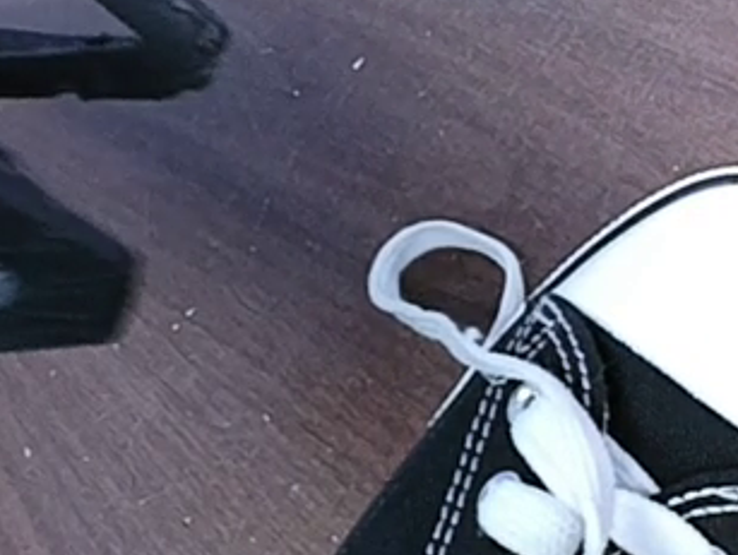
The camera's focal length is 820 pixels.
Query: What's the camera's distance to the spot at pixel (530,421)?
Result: 5.1 in
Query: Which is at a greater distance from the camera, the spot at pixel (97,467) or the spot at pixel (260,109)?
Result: the spot at pixel (260,109)
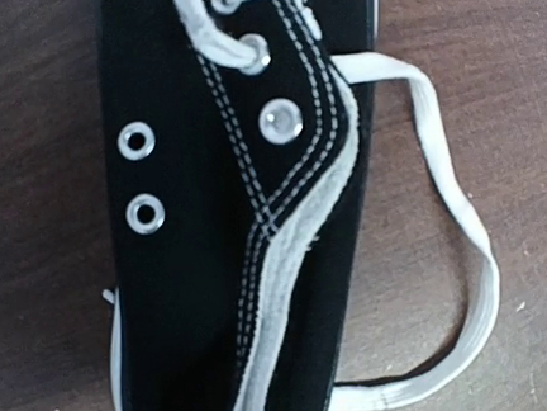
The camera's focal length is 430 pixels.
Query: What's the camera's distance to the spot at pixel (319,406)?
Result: 4.2 in
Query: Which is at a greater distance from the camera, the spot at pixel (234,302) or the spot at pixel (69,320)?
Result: the spot at pixel (69,320)
